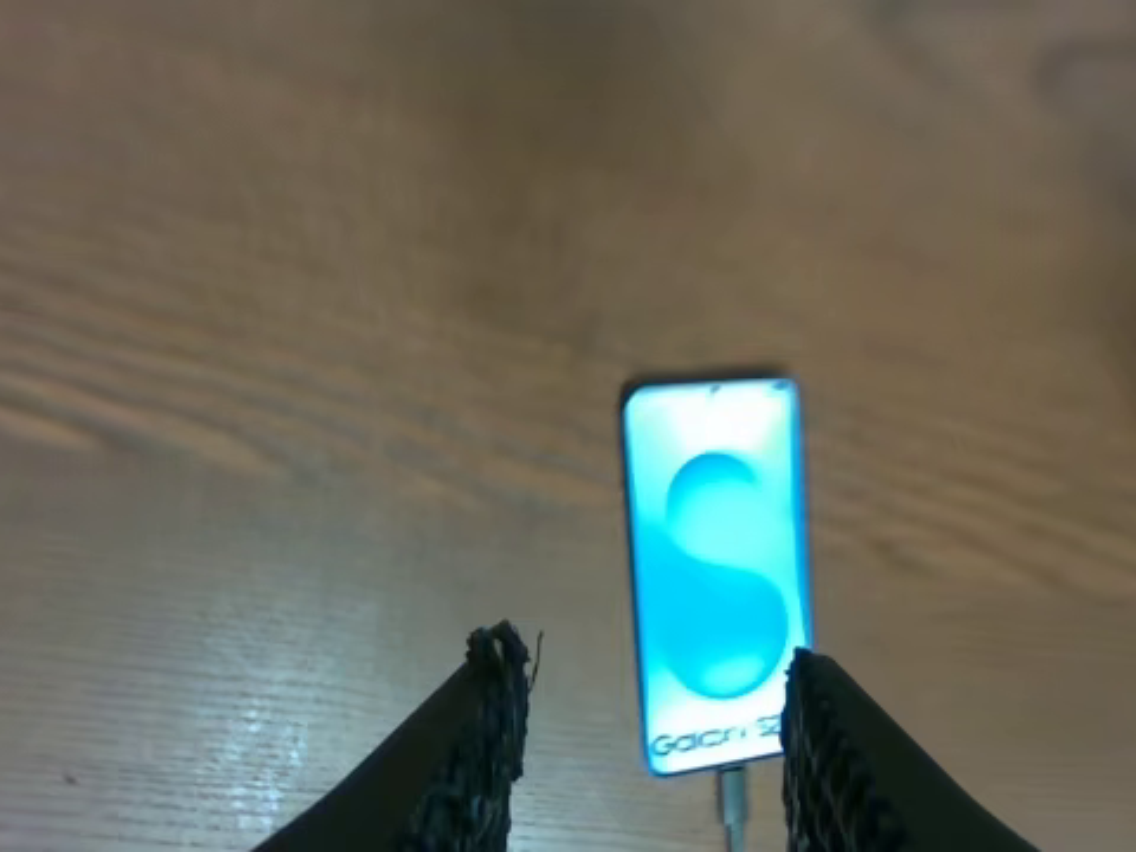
approx. length of the phone at column 708, row 427 (millimetres)	159
the phone at column 708, row 427_width (millimetres)	75
